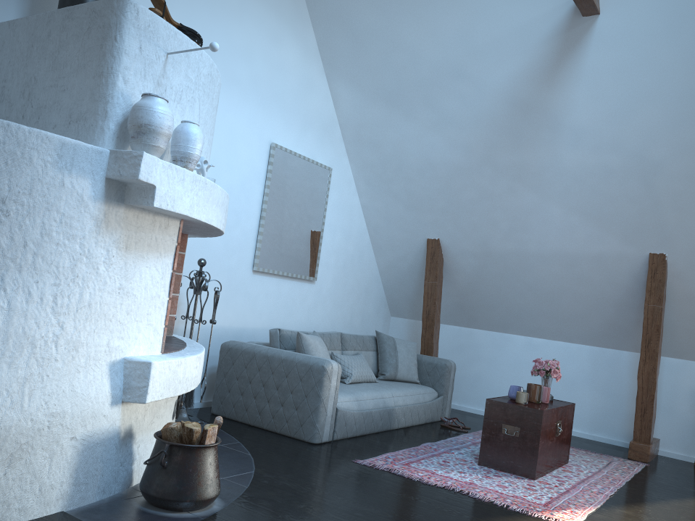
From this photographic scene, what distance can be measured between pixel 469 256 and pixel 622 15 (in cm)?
282

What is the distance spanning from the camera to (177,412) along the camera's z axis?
12.1 ft

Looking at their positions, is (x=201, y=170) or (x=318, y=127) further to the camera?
(x=318, y=127)

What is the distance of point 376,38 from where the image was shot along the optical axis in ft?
19.7

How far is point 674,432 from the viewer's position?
6231 millimetres

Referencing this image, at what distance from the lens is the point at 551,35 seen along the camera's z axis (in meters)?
5.21

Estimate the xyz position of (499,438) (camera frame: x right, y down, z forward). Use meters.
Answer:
(1.11, 1.30, 4.68)

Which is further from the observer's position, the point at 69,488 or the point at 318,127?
the point at 318,127

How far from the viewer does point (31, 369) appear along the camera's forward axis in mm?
2597

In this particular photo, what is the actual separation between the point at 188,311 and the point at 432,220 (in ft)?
9.77

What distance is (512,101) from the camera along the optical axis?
5.68m

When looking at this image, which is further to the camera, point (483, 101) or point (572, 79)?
point (483, 101)

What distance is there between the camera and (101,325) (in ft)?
9.58

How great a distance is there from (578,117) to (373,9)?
2.06 metres

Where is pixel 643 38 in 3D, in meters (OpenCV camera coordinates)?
(2.23, -1.67, 4.89)

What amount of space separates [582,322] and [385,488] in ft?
12.0

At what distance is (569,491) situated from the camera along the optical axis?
4322 mm

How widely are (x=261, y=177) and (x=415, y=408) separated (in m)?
2.55

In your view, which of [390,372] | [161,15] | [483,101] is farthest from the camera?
[390,372]

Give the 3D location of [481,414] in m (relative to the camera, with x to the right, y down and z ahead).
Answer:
(1.51, 1.74, 7.27)

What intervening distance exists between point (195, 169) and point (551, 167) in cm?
365

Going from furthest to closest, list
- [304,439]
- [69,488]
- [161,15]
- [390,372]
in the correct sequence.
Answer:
[390,372] > [304,439] > [161,15] > [69,488]

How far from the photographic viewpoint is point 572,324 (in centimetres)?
671
